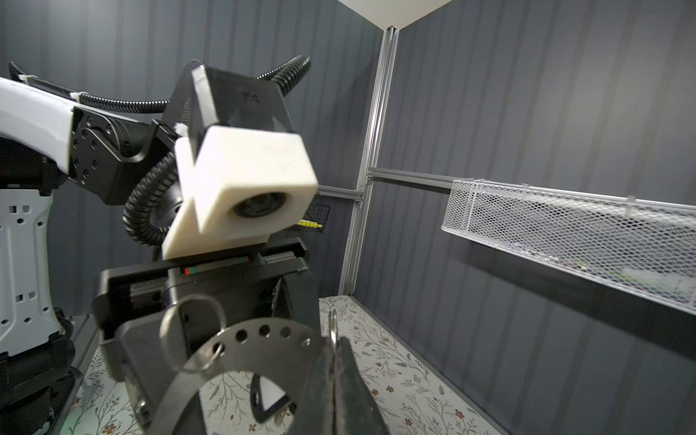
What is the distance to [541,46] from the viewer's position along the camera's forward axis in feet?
1.668

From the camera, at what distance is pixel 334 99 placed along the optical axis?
84.0 centimetres

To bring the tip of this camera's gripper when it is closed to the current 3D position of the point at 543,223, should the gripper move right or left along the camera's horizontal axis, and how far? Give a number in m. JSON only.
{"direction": "right", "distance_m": 0.364}

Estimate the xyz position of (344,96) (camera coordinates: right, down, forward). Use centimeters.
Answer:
(3.2, -37.9, 85.7)

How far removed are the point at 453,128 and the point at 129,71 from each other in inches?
32.05

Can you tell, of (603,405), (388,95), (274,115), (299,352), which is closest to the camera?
(274,115)

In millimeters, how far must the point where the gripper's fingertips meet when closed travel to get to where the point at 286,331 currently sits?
29

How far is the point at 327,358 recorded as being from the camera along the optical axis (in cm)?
8.0

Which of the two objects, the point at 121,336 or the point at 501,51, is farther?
the point at 501,51

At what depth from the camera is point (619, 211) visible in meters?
0.366

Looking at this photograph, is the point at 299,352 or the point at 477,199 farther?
the point at 477,199

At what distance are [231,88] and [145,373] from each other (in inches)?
3.81

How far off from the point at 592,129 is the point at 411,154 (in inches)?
16.42

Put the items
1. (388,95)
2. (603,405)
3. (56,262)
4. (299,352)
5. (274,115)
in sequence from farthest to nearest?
(388,95) > (56,262) > (603,405) > (299,352) > (274,115)

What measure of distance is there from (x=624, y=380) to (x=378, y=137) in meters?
0.796

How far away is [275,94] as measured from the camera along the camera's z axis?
0.085m

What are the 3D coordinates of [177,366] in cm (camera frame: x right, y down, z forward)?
(-5.8, 5.3, 9.0)

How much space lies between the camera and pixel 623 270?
1.116 ft

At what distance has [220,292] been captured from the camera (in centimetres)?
11.3

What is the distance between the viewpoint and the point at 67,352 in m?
0.353

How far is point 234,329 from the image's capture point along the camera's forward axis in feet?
0.336

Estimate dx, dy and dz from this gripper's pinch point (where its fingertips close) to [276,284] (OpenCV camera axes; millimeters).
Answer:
(-31, -13, 39)

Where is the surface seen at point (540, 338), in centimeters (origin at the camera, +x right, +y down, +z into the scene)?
(40.7, 23.5, 48.2)

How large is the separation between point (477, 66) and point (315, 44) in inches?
18.79

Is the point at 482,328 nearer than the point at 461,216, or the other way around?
the point at 461,216

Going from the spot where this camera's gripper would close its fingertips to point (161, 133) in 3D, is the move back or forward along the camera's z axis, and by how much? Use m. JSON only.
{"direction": "forward", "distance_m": 0.080}

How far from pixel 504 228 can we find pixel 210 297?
0.509m
